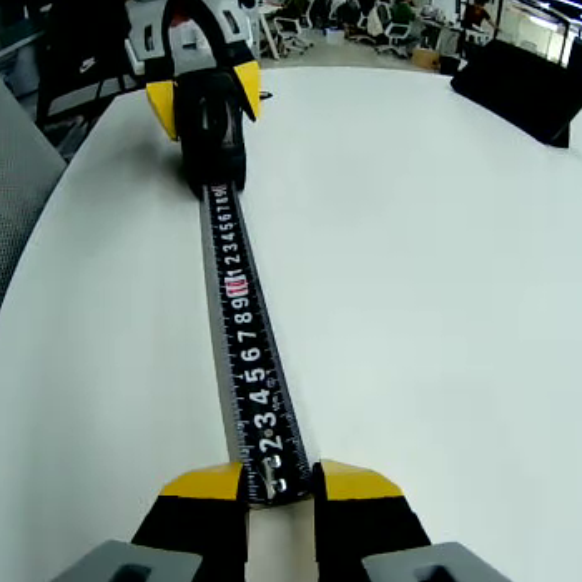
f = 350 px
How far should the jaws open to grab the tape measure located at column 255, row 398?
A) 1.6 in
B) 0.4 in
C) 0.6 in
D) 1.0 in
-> D
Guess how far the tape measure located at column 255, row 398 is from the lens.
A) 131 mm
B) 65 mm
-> A
